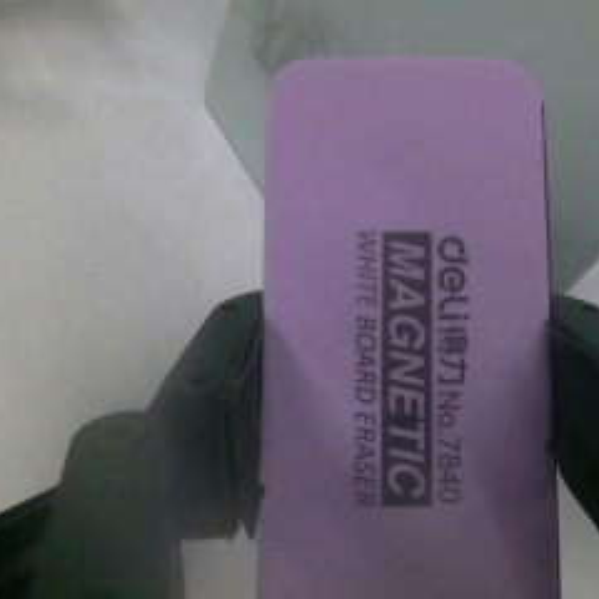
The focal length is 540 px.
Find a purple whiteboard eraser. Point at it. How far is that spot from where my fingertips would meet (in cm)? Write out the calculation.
Where the fingertips would meet: at (396, 330), depth ≈ 11.2 cm
Purple whiteboard eraser: at (408, 515), depth ≈ 8.3 cm
Forward = object depth - fingertip depth = 8.3 - 11.2 = -2.9 cm
Right of the fingertips ≈ 0.0 cm
Down from the fingertips ≈ 2.7 cm
Distance = √(forward² + right² + down²) = √((-2.9)² + 0.0² + 2.7²) = 4.0 cm
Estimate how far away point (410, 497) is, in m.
0.083
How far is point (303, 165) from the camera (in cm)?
8.0
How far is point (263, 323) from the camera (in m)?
0.087
